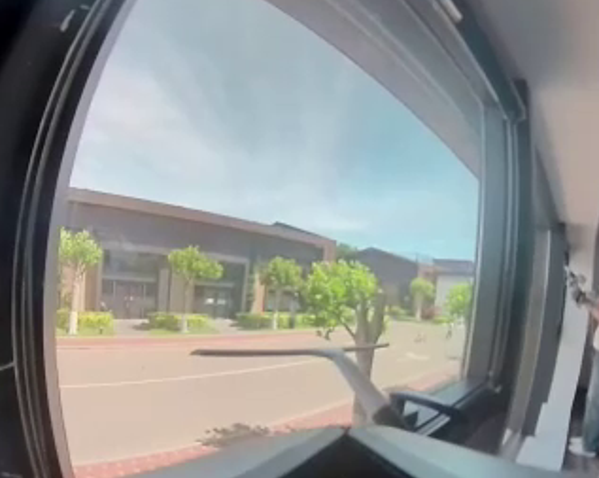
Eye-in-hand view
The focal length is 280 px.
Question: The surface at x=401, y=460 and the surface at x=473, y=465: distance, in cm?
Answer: It's about 2.2 cm.

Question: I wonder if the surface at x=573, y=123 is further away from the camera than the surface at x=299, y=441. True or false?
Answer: true

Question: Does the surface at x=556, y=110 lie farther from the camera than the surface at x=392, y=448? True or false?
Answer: true

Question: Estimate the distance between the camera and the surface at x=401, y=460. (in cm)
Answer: Looks like 6.4 cm.

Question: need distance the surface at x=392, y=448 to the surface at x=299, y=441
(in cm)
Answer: Around 3.1 cm.

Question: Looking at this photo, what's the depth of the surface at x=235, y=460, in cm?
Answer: It's 6.9 cm away.

